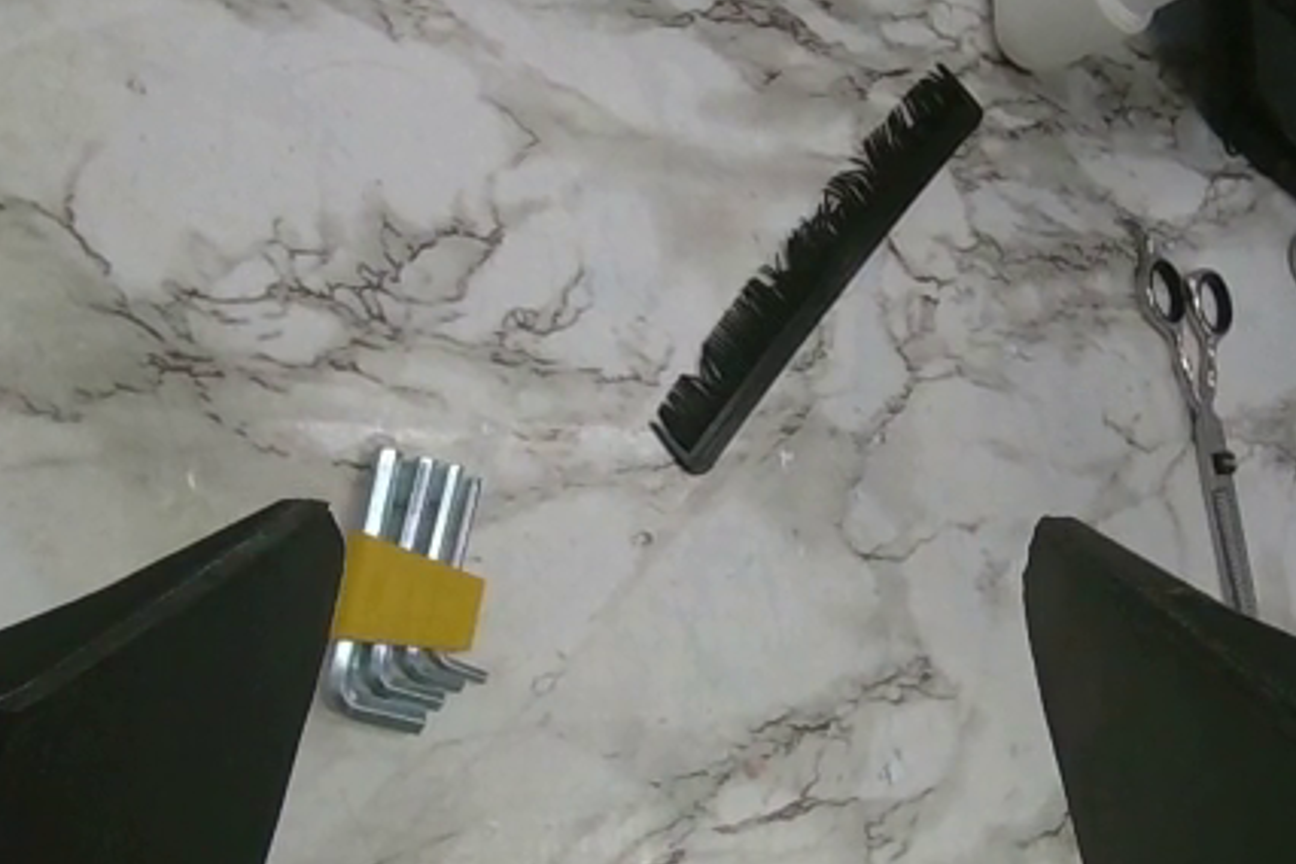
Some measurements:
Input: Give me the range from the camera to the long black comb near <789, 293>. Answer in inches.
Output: 13.4
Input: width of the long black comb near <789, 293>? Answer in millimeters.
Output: 23
